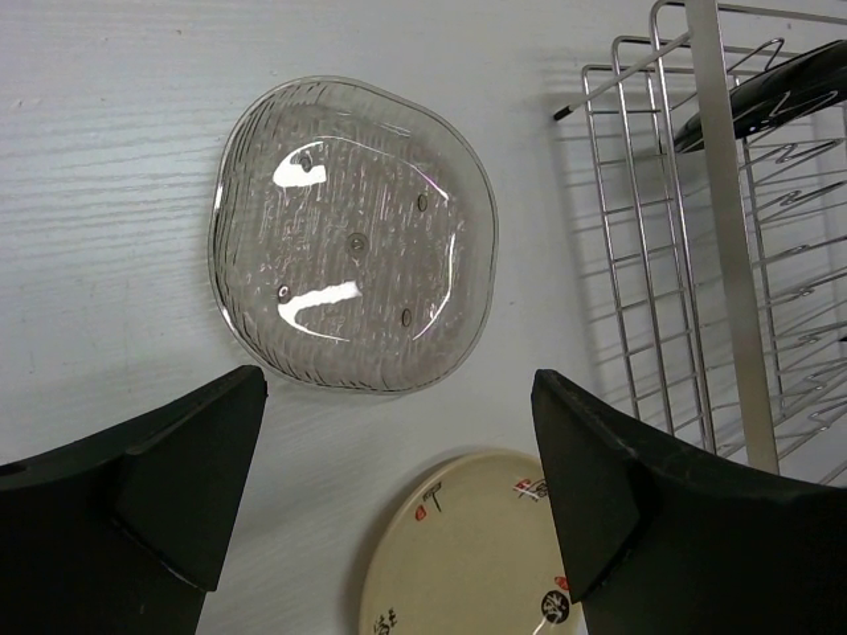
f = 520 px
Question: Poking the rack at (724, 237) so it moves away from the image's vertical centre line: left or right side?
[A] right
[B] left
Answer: B

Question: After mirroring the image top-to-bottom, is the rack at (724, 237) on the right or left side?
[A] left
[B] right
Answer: B

